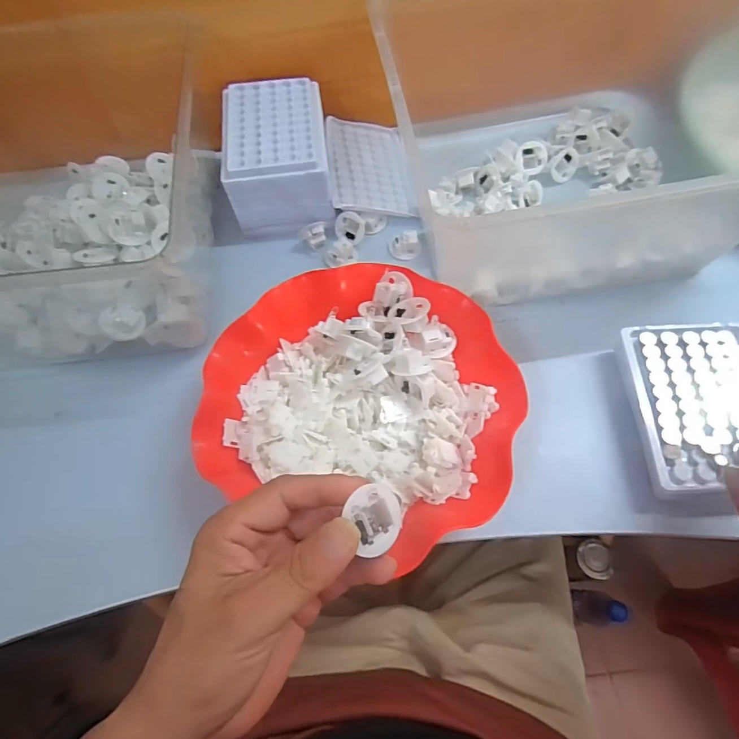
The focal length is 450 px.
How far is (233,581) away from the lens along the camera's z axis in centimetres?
20.7

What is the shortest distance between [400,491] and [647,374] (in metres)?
0.209

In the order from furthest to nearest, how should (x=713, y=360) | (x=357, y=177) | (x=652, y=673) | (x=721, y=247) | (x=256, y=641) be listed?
(x=652, y=673)
(x=357, y=177)
(x=721, y=247)
(x=713, y=360)
(x=256, y=641)

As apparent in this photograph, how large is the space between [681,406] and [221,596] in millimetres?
331

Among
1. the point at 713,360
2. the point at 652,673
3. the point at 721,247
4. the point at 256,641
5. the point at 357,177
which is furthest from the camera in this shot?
the point at 652,673

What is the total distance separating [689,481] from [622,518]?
52mm

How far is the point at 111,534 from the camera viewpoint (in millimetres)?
550

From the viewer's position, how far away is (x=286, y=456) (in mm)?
314

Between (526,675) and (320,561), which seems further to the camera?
(526,675)

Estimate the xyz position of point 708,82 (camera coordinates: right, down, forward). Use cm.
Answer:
(35.3, -29.9, 47.1)

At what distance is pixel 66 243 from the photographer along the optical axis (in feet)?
1.297

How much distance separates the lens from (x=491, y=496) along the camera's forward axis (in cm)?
29.4

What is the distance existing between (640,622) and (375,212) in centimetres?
95.2

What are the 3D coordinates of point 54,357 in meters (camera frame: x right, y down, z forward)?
(-0.283, -0.011, 0.407)

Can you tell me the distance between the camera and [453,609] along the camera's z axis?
433mm

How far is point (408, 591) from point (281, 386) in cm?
28.4

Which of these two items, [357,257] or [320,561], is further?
[357,257]

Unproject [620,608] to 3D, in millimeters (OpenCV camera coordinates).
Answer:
(388, 369, 700)

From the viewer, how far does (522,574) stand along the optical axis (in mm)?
441

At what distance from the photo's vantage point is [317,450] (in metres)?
0.324

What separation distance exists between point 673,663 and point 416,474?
2.929 ft

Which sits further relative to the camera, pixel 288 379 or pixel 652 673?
pixel 652 673

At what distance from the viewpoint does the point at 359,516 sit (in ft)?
0.702
